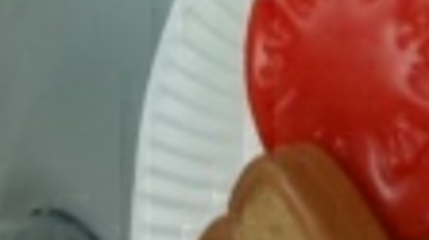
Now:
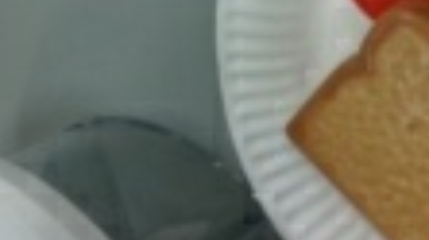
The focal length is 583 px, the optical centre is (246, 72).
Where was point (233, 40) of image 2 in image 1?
[156, 150]
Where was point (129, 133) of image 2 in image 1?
[67, 235]
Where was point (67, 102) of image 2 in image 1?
[41, 180]
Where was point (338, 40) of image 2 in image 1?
hidden
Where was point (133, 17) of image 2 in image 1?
[104, 100]
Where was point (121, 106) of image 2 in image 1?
[78, 199]
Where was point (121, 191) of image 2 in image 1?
out of view
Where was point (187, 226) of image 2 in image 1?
out of view
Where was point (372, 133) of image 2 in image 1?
out of view
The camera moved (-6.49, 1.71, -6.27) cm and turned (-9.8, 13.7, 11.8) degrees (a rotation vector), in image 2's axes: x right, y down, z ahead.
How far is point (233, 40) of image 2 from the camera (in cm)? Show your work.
In image 1: (156, 150)
Lens distortion: small
With the camera's turn undone = (156, 150) rotated by (9.8, -13.7, -11.8) degrees = (16, 84)
Parallax in x = 16 - 233 = -217 px
Pixels from centre = 16 - 246 = -230 px
Depth = (focal length × move right - pixels from centre × move ahead) / parallax = (583 × (-6.49) - (-230) × (-6.27)) / (-217) = (-3783.67 - 1442.1) / (-217) = -5225.77 / (-217) = 24.1 cm
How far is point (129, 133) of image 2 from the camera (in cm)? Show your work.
In image 1: (67, 235)
Lens distortion: small
With the camera's turn undone = (67, 235) rotated by (9.8, -13.7, -11.8) degrees = (-58, 192)
Parallax in x = -58 - 129 = -187 px
Pixels from centre = -58 - 246 = -304 px
Depth = (focal length × move right - pixels from centre × move ahead) / parallax = (583 × (-6.49) - (-304) × (-6.27)) / (-187) = (-3783.67 - 1906.08) / (-187) = -5689.75 / (-187) = 30.4 cm
